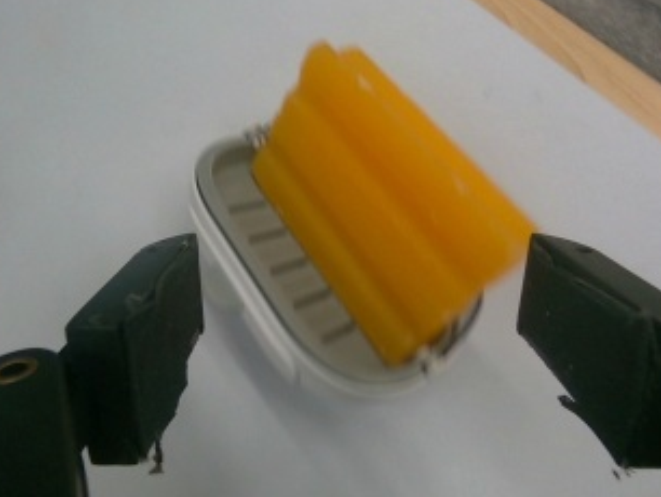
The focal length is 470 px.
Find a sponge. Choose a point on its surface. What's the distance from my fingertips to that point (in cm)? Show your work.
Where the fingertips would meet: at (357, 273), depth: about 11.2 cm
Sponge: at (409, 230), depth: about 16.9 cm
Forward = object depth - fingertip depth = 16.9 - 11.2 = 5.7 cm
Right of the fingertips: about 2.3 cm
Down from the fingertips: about -1.1 cm
Total distance = sqrt(forward^2 + right^2 + down^2) = sqrt(5.7^2 + 2.3^2 + (-1.1)^2) = 6.2 cm
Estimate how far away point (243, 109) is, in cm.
27.3
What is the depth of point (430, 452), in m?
0.195
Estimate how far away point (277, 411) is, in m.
0.202
